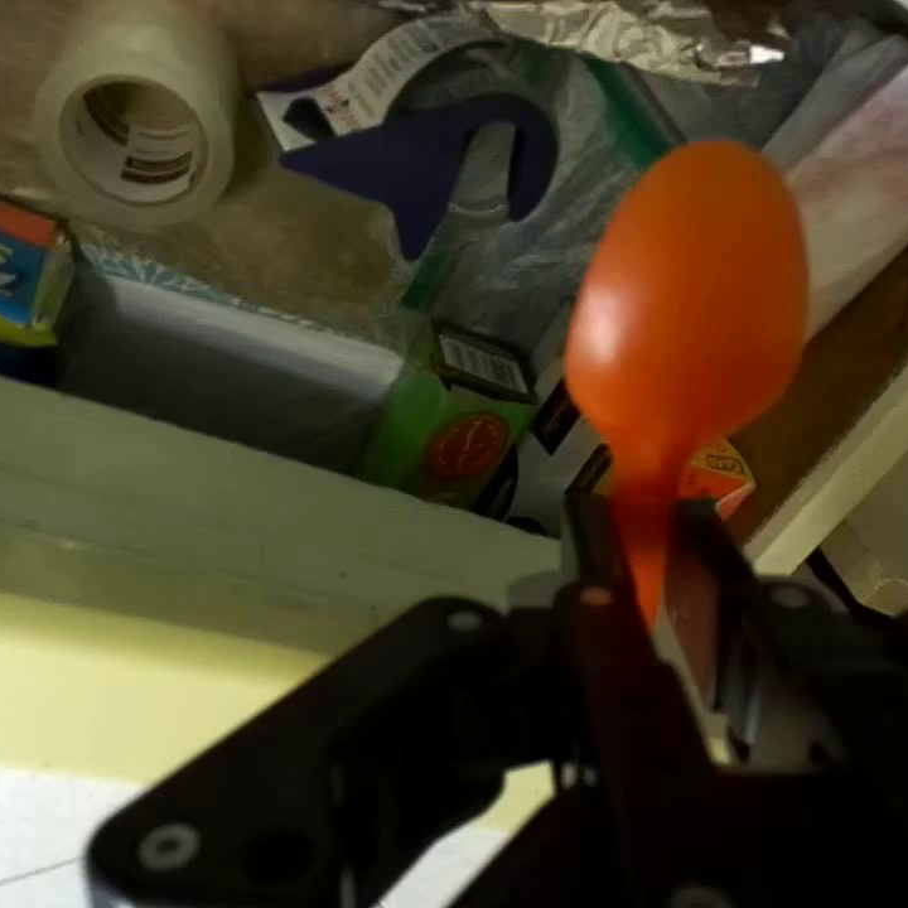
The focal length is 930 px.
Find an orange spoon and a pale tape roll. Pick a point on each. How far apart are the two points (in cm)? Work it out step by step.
Orange spoon: at (686, 336), depth ≈ 14.9 cm
Pale tape roll: at (125, 136), depth ≈ 31.8 cm
Gap in the image plane ≈ 17.7 cm
Depth gap = 31.8 − 14.9 = 16.9 cm
Total distance = √(gap in the image plane² + depth gap²) = √(17.7² + 16.9²) = 24.5 cm
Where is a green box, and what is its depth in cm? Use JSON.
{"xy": [462, 405], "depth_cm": 36.4}
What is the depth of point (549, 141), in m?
0.306
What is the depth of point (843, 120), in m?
0.329
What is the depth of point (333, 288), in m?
0.385
